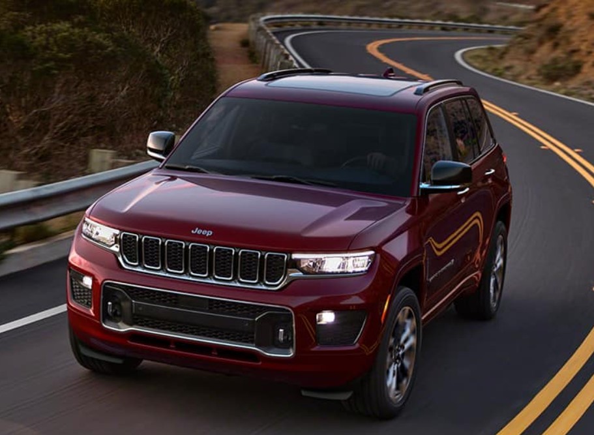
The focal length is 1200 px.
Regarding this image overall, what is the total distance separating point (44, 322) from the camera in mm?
8312

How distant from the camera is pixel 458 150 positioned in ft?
27.1

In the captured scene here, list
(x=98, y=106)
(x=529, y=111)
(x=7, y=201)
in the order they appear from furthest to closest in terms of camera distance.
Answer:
(x=529, y=111) → (x=98, y=106) → (x=7, y=201)

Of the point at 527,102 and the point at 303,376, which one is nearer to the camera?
the point at 303,376

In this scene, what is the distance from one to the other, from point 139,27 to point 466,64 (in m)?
14.6

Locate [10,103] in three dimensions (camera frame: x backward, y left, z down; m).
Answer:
(-17.19, 4.10, -1.63)

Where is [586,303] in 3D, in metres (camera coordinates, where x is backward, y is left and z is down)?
(-10.11, -2.44, 0.72)

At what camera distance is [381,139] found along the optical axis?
748 cm

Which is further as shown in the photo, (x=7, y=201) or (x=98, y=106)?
(x=98, y=106)

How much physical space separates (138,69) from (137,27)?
6795 mm

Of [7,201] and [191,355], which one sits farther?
[7,201]

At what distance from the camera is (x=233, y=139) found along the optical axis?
759cm

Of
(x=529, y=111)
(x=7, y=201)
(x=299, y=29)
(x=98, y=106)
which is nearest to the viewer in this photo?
(x=7, y=201)

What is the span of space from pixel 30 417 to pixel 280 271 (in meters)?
1.57

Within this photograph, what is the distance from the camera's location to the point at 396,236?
6.57 metres

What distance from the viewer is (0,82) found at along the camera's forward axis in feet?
55.9

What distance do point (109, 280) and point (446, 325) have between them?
11.5 ft

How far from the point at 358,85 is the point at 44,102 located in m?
10.2

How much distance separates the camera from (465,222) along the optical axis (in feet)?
26.7

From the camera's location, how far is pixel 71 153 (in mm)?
17359

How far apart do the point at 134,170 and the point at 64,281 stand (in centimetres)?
226

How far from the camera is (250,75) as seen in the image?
31.0 metres

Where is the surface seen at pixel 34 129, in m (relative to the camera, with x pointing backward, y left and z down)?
(-17.41, 3.81, -1.28)
